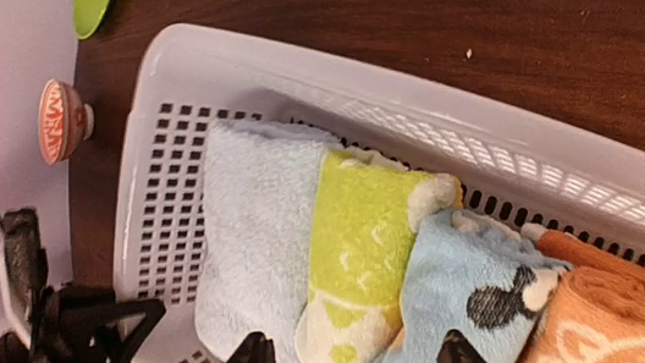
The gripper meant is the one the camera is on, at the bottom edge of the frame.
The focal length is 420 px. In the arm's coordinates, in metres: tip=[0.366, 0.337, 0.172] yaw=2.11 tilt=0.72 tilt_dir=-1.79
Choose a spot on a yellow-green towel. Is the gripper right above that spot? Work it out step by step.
Yellow-green towel: pixel (373, 205)
Going straight down, the gripper lands at: (458, 271)
Error right in the image ~ -0.048 m
Error up in the image ~ 0.024 m
Image right, in the arm's axes = (cos(yaw), sin(yaw)) = (cos(2.11), sin(2.11)) = (-0.513, 0.858)
Image up, in the arm's axes = (-sin(yaw), cos(yaw)) = (-0.858, -0.513)
Move = error right * image right + error up * image up = -0.048 * (-0.513, 0.858) + 0.024 * (-0.858, -0.513) = (0.004, -0.053) m
Goal = tip + move = (0.366, 0.337) + (0.004, -0.053) = (0.370, 0.284) m
Distance to move = sqrt(0.004**2 + (-0.053)**2) = 0.053 m
Lined up (within 0.02 m)? 0.053 >= 0.02, so no
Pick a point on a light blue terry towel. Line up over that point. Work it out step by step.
Light blue terry towel: pixel (479, 281)
Going straight down, the gripper lands at: (458, 271)
Error right in the image ~ 0.010 m
Error up in the image ~ -0.003 m
Image right, in the arm's axes = (cos(yaw), sin(yaw)) = (cos(2.11), sin(2.11)) = (-0.513, 0.858)
Image up, in the arm's axes = (-sin(yaw), cos(yaw)) = (-0.858, -0.513)
Move = error right * image right + error up * image up = 0.010 * (-0.513, 0.858) + (-0.003) * (-0.858, -0.513) = (-0.003, 0.010) m
Goal = tip + move = (0.366, 0.337) + (-0.003, 0.010) = (0.363, 0.347) m
Distance to move = sqrt((-0.003)**2 + 0.010**2) = 0.010 m
Lined up to begin with (within 0.02 m)? 0.010 < 0.02, so yes
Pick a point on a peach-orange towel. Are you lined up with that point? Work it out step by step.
Peach-orange towel: pixel (612, 324)
Going straight down, the gripper lands at: (458, 271)
Error right in the image ~ 0.066 m
Error up in the image ~ -0.023 m
Image right, in the arm's axes = (cos(yaw), sin(yaw)) = (cos(2.11), sin(2.11)) = (-0.513, 0.858)
Image up, in the arm's axes = (-sin(yaw), cos(yaw)) = (-0.858, -0.513)
Move = error right * image right + error up * image up = 0.066 * (-0.513, 0.858) + (-0.023) * (-0.858, -0.513) = (-0.014, 0.068) m
Goal = tip + move = (0.366, 0.337) + (-0.014, 0.068) = (0.352, 0.405) m
Distance to move = sqrt((-0.014)**2 + 0.068**2) = 0.069 m
Lined up (within 0.02 m)? 0.069 >= 0.02, so no
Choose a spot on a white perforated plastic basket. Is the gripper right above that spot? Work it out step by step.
White perforated plastic basket: pixel (511, 147)
Going straight down, the gripper lands at: (458, 271)
Error right in the image ~ 0.025 m
Error up in the image ~ 0.049 m
Image right, in the arm's axes = (cos(yaw), sin(yaw)) = (cos(2.11), sin(2.11)) = (-0.513, 0.858)
Image up, in the arm's axes = (-sin(yaw), cos(yaw)) = (-0.858, -0.513)
Move = error right * image right + error up * image up = 0.025 * (-0.513, 0.858) + 0.049 * (-0.858, -0.513) = (-0.055, -0.004) m
Goal = tip + move = (0.366, 0.337) + (-0.055, -0.004) = (0.311, 0.333) m
Distance to move = sqrt((-0.055)**2 + (-0.004)**2) = 0.055 m
Lined up (within 0.02 m)? 0.055 >= 0.02, so no
